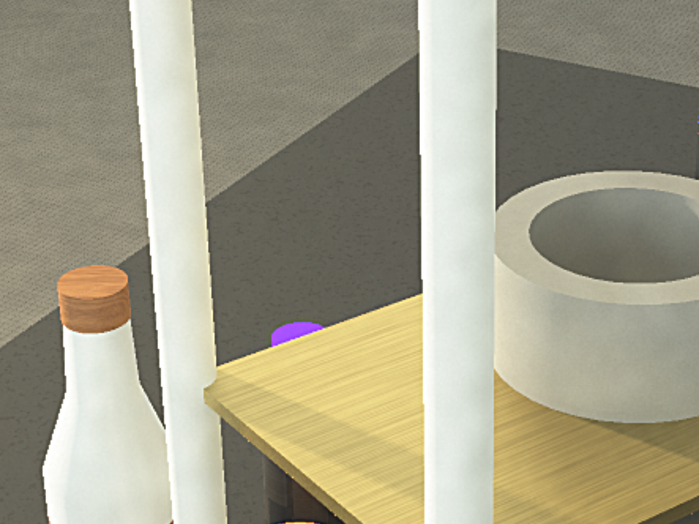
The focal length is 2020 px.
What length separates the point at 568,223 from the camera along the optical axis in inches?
30.22

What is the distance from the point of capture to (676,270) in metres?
0.776

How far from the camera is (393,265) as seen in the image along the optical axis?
53.49 inches

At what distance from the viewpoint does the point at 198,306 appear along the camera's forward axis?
723mm

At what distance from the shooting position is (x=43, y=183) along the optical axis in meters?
2.954

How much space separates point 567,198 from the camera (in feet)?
2.500

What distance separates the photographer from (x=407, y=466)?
0.690 meters
